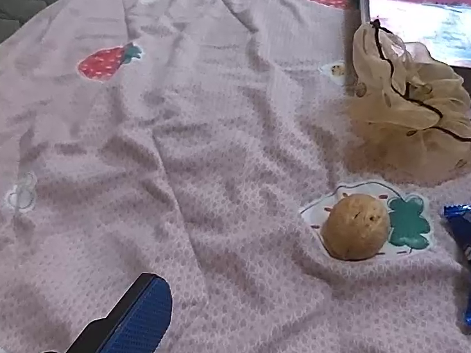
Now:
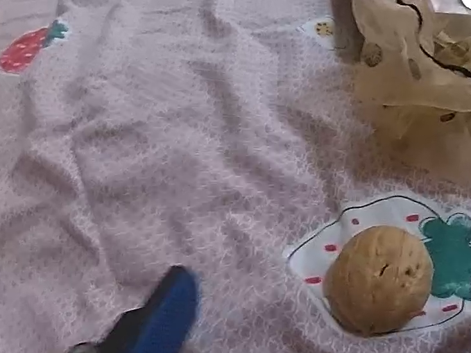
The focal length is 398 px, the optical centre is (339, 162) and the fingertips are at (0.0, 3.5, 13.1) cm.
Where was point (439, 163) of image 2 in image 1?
[403, 163]
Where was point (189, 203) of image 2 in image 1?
[240, 174]
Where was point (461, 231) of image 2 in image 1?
[415, 206]
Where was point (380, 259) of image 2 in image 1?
[355, 209]
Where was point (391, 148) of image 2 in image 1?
[374, 153]
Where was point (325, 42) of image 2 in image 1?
[337, 80]
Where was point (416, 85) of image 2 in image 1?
[388, 110]
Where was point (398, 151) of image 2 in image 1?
[379, 156]
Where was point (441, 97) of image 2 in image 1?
[404, 119]
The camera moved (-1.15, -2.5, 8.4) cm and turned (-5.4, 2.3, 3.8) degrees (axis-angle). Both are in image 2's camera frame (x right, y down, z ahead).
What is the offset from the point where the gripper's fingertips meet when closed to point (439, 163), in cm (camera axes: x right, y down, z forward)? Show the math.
Same point in image 1: (403, 163)
Lens distortion: small
Without the rotation = (403, 163) rotated by (5.4, -2.3, -3.8) degrees = (386, 122)
Parallax in x = 386 - 439 = -53 px
Pixels from centre = 386 - 339 = 47 px
Depth = (focal length · move right - pixels from centre · move ahead) / parallax = (398 · (-1.15) - 47 · 8.4) / (-53) = (-457.7 - 394.8) / (-53) = -852.5 / (-53) = 16.1 cm
Right of the camera = (x - centre x) · depth / focal length = (439 - 339) · 16.1 / 398 = 4.0 cm
Down from the camera = (y - centre y) · depth / focal length = (163 - 162) · 16.1 / 398 = 0.0 cm
Offset = (right, down, depth) - fingertips = (4.0, 0.0, 16.1) - (0.0, 3.5, 13.1) = (4.0, -3.5, 3.0) cm
Would the fingertips close on that exact spot? no
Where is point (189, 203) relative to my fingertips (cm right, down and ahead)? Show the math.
Same point in image 1: (240, 174)
Lens distortion: small
Without the rotation = (240, 174) rotated by (5.4, -2.3, -3.8) degrees = (223, 144)
Parallax in y = 144 - 203 = -59 px
Pixels from centre = 144 - 162 = -18 px
Depth = (focal length · move down - pixels from centre · move ahead) / parallax = (398 · (-2.5) - (-18) · 8.4) / (-59) = (-995 - (-151.2)) / (-59) = -843.8 / (-59) = 14.3 cm
Right of the camera ≈ -5.7 cm
Down from the camera ≈ 1.5 cm
Offset = (right, down, depth) - fingertips = (-5.7, 1.5, 14.3) - (0.0, 3.5, 13.1) = (-5.7, -2.0, 1.2) cm
Would the fingertips close on that exact spot? no
